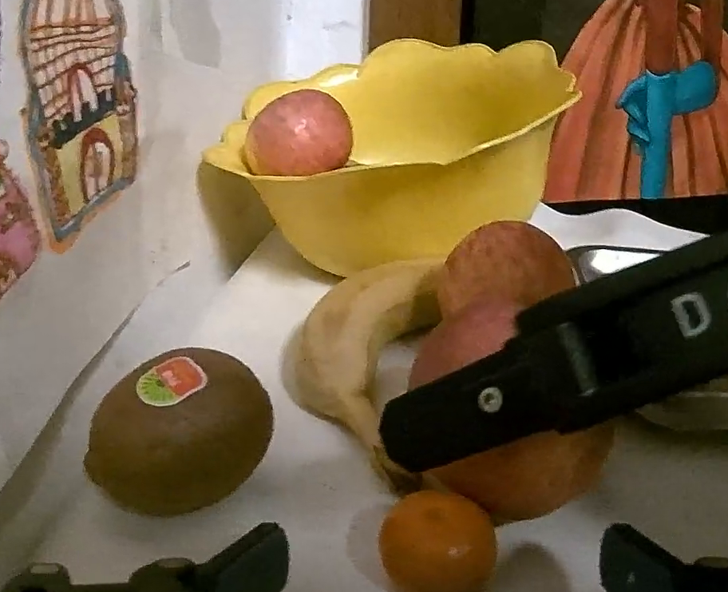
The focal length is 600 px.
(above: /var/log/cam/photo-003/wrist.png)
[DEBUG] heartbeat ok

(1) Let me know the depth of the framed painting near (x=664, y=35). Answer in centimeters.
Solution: 77.2
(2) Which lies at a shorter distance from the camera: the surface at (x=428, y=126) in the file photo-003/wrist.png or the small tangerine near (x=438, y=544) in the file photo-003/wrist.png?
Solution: small tangerine near (x=438, y=544) in the file photo-003/wrist.png
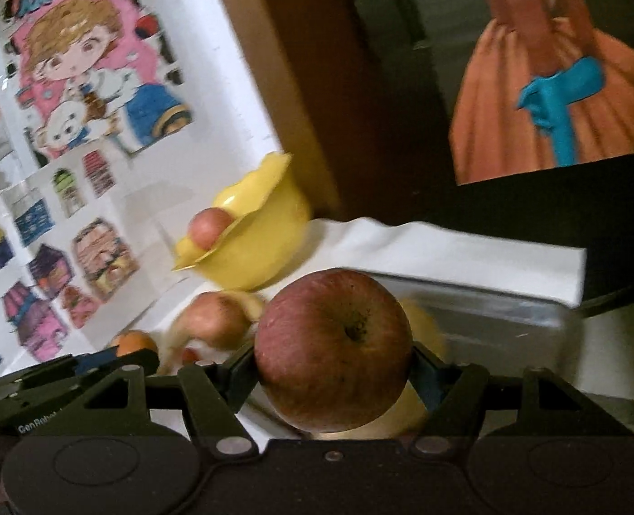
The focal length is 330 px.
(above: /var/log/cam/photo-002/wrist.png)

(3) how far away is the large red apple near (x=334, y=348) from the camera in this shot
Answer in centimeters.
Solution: 10.5
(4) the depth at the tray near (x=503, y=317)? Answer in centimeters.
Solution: 25.6
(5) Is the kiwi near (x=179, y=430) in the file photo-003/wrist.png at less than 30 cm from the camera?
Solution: yes
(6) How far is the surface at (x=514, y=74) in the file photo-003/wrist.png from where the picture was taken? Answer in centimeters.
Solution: 37.0
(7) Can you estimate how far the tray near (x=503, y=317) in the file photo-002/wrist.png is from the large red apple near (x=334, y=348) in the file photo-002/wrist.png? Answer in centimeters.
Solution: 21.6
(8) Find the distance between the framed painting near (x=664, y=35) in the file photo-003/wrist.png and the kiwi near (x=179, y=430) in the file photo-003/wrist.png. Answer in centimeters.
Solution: 91.1
